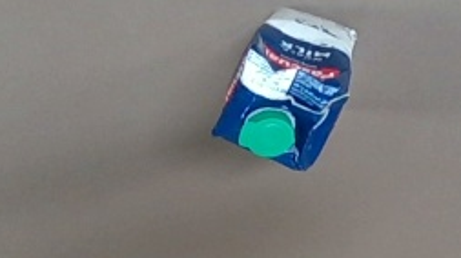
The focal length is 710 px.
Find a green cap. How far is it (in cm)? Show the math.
Position in the image: (270, 129)
Edges: (239, 133), (294, 133)
Apparent span = 294 − 239 = 55 px
Real span ≈ 3.5 cm
Distance from the camera = focal length × real span ÷ apparent span = 710 × 3.5 ÷ 55 = 45.2 cm
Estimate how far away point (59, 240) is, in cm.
68.1
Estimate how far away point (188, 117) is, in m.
0.65
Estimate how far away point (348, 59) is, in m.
0.52
